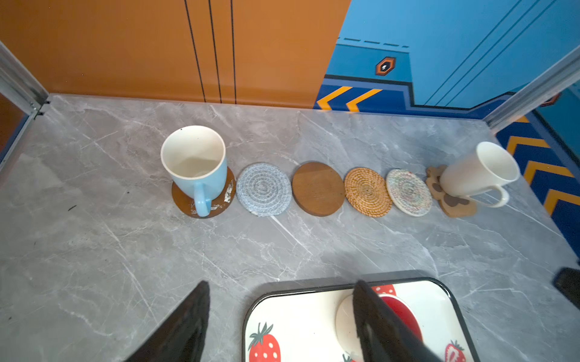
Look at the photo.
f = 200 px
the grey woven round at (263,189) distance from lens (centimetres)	38.9
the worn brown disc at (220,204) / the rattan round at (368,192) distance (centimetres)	29.8
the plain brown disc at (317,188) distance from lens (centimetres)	40.5
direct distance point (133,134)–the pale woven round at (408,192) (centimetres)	58.2
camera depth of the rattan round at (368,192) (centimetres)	42.8
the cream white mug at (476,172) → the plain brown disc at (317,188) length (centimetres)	29.8
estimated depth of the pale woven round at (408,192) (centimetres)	44.2
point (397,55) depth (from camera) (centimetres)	44.6
